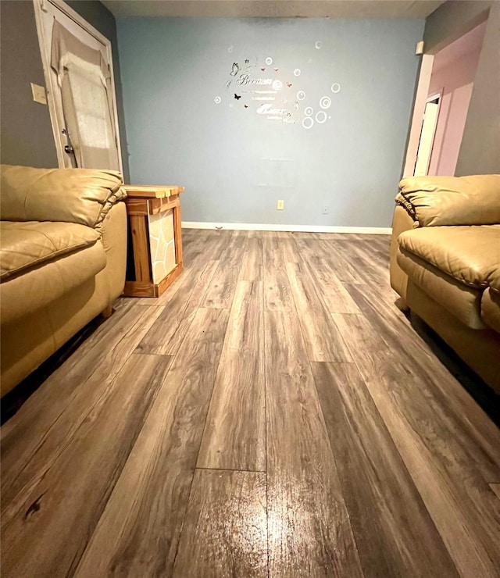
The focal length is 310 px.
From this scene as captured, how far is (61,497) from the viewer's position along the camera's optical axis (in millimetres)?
694

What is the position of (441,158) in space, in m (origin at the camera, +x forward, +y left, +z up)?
(4.73, -2.95, 2.01)

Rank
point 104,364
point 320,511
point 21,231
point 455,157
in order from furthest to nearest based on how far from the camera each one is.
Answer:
point 455,157 > point 104,364 > point 21,231 > point 320,511

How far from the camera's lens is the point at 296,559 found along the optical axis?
1.95ft

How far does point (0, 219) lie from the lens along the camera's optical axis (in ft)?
4.27

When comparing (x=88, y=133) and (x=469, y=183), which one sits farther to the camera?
(x=88, y=133)

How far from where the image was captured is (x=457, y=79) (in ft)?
13.5

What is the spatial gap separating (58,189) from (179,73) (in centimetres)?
279

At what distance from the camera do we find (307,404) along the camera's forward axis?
100 centimetres

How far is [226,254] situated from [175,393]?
1822 millimetres

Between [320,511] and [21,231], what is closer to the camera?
[320,511]

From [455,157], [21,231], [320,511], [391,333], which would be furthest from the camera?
[455,157]

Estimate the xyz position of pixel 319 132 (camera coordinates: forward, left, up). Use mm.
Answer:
(3434, -784, 1757)

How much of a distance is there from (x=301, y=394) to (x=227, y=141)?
128 inches

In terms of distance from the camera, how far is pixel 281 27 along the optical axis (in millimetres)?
3129

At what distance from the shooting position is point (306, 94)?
3.31 m

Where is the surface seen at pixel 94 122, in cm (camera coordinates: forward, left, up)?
(295, 149, 161)

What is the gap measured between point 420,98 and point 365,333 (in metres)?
3.11

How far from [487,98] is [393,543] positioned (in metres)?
2.84

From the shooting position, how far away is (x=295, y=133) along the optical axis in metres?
3.45

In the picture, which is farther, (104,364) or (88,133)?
(88,133)

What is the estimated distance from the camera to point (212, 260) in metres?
2.54

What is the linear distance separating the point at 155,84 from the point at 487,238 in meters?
3.58
